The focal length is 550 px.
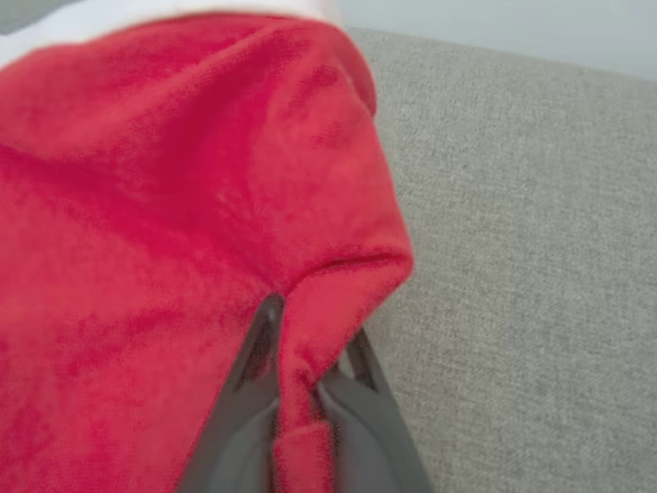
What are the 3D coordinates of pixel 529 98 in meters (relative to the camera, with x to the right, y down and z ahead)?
(0.085, -0.062, 0.239)

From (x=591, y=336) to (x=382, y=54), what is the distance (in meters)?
0.162

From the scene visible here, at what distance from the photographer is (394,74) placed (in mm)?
244

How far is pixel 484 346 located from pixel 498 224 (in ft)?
0.161

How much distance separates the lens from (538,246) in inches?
6.82

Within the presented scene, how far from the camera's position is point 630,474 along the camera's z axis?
125 mm

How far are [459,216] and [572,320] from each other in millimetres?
48

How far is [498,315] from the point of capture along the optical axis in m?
0.154

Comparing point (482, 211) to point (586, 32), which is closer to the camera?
point (482, 211)

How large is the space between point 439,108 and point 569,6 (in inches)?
8.65

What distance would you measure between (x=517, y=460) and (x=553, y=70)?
0.656 feet

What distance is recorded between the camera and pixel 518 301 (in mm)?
157

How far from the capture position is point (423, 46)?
0.269 m

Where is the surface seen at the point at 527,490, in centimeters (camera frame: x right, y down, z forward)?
(4.6, 5.6, 12.2)

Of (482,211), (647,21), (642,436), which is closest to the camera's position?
(642,436)

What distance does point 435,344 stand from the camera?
146 millimetres

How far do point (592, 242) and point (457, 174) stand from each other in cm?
5.0

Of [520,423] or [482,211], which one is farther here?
[482,211]

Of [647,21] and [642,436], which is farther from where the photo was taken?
[647,21]

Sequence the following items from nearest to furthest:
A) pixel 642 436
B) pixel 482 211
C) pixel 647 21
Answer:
1. pixel 642 436
2. pixel 482 211
3. pixel 647 21

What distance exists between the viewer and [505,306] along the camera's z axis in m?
0.156

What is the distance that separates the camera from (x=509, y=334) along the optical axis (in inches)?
5.89

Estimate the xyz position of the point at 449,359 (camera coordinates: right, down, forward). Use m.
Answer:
(0.032, 0.030, 0.143)
